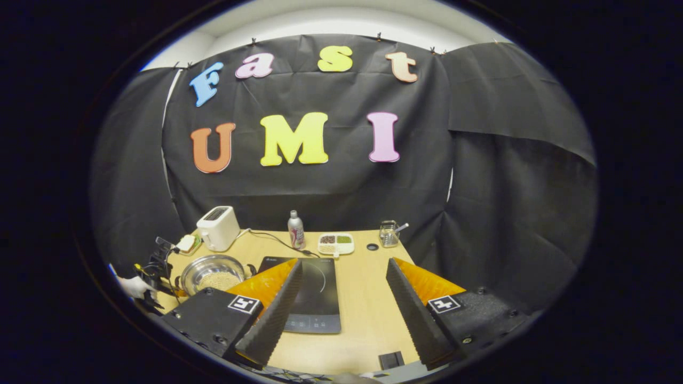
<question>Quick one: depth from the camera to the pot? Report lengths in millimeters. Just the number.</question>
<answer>446</answer>
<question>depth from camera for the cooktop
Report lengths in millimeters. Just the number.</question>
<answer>401</answer>
